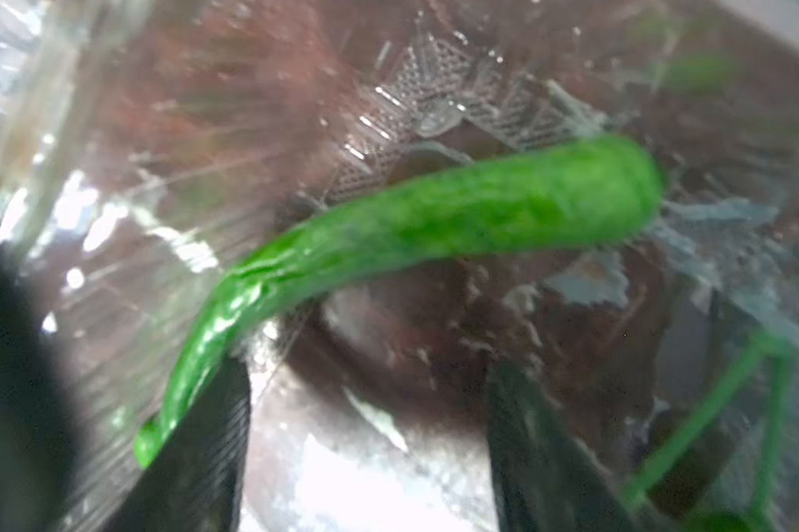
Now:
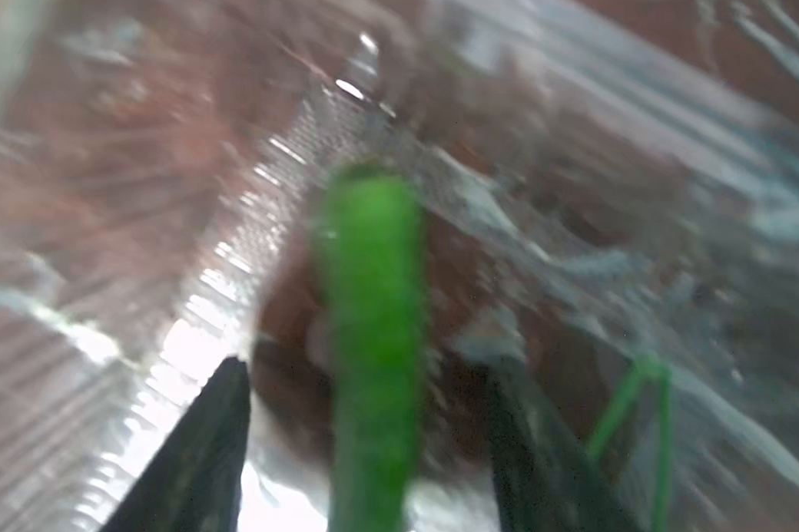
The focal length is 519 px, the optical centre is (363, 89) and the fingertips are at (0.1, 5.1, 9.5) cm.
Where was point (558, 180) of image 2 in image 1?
[689, 122]
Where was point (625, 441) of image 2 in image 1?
[740, 416]
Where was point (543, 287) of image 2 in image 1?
[653, 231]
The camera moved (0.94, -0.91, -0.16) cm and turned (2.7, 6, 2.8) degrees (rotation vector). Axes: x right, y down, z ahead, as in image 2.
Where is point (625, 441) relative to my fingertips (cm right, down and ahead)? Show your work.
In image 1: (740, 416)
Lens distortion: small
Corrected for the turn = (740, 416) rotated by (-2.7, -6, -2.8) degrees = (687, 410)
Parallax in x = 687 - 625 = 62 px
Pixels from centre = 687 - 363 = 324 px
Depth = (focal length × move right - pixels from centre × move ahead) / parallax = (519 × 0.94 - 324 × (-0.16)) / 62 = (487.86 - (-51.84)) / 62 = 539.7 / 62 = 8.7 cm
Right of the camera ≈ 4.4 cm
Down from the camera ≈ 5.5 cm
Offset = (right, down, depth) - fingertips = (4.4, 5.5, 8.7) - (0.1, 5.1, 9.5) = (4.3, 0.4, -0.8) cm
Between the fingers? maybe
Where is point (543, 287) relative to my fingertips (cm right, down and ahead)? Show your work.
In image 1: (653, 231)
Lens distortion: small
Corrected for the turn = (653, 231) rotated by (-2.7, -6, -2.8) degrees = (595, 237)
Parallax in x = 595 - 543 = 52 px
Pixels from centre = 595 - 363 = 232 px
Depth = (focal length × move right - pixels from centre × move ahead) / parallax = (519 × 0.94 - 232 × (-0.16)) / 52 = (487.86 - (-37.12)) / 52 = 524.98 / 52 = 10.1 cm
Right of the camera ≈ 3.5 cm
Down from the camera ≈ 3.6 cm
Offset = (right, down, depth) - fingertips = (3.5, 3.6, 10.1) - (0.1, 5.1, 9.5) = (3.4, -1.5, 0.6) cm
Between the fingers? maybe
